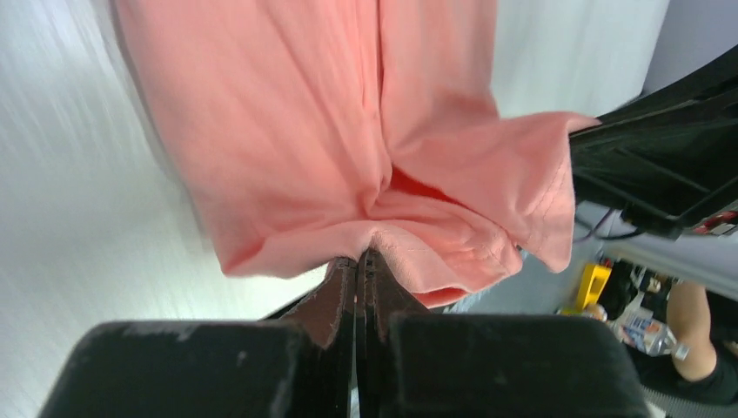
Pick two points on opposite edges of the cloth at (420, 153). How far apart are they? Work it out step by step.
Physical size ≈ 18.4 cm
Opposite edges: (168, 153), (569, 153)
Size in the image = 569 - 168 = 401 px
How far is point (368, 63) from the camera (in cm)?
18.9
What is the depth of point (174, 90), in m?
0.134
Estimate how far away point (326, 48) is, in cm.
16.9
